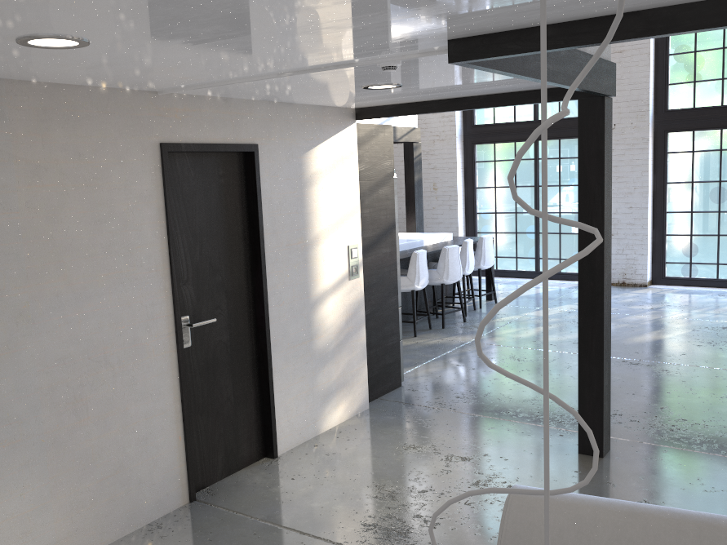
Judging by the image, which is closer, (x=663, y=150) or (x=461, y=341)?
(x=461, y=341)

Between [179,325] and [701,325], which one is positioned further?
[701,325]

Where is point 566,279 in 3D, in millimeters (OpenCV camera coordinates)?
(3203, 110, 11377)

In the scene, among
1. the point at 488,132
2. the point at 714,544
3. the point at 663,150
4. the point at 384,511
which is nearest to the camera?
the point at 714,544

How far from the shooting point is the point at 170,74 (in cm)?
323

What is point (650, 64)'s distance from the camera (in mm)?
10037

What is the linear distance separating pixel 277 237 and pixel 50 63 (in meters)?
2.05

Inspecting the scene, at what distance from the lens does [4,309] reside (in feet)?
10.5

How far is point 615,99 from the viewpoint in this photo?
10.3 metres

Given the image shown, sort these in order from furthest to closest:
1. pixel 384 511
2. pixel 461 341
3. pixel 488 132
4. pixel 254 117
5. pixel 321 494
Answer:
1. pixel 488 132
2. pixel 461 341
3. pixel 254 117
4. pixel 321 494
5. pixel 384 511

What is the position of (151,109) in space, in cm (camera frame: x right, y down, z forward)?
(-111, -85, 380)

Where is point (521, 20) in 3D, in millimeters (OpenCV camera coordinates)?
(516, -820, 2358)

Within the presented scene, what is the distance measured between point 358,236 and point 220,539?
2.47 m

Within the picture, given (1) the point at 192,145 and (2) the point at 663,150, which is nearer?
(1) the point at 192,145

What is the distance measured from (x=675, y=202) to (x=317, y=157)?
723 cm

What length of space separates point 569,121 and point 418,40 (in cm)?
900

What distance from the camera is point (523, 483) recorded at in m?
4.17

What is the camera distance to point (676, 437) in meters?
4.75

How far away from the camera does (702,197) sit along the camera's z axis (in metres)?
10.2

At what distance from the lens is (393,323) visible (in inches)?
237

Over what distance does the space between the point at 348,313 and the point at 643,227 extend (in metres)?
6.57

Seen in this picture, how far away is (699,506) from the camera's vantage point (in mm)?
3794

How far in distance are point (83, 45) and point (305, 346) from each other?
2.86 meters
